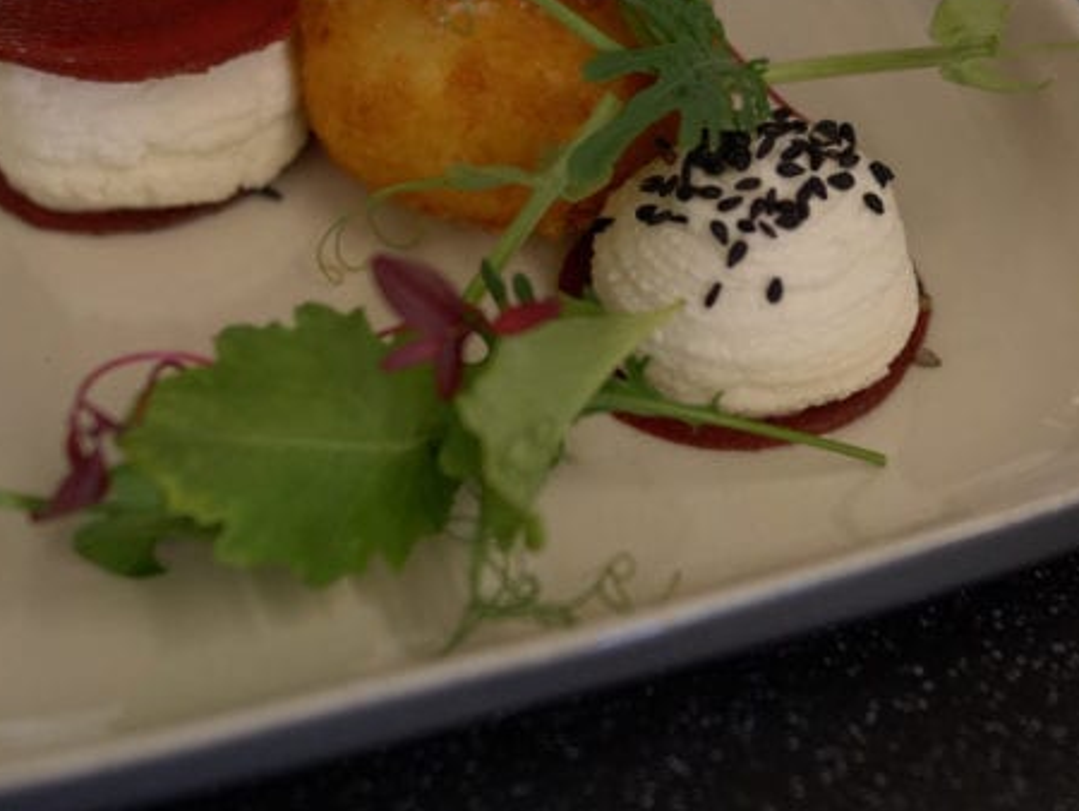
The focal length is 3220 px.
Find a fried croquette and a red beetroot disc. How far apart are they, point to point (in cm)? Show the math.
Fried croquette: pixel (454, 41), depth ≈ 40.3 cm
Red beetroot disc: pixel (799, 418), depth ≈ 38.3 cm
Gap in the image plane ≈ 6.2 cm
Depth gap = 40.3 - 38.3 = 2.0 cm
Distance = √(gap in the image plane² + depth gap²) = √(6.2² + 2.0²) = 6.5 cm
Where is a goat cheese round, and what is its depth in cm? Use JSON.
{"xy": [140, 130], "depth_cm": 40.6}
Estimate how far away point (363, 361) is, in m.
0.355
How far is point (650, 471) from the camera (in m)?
0.378
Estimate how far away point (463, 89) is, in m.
0.402
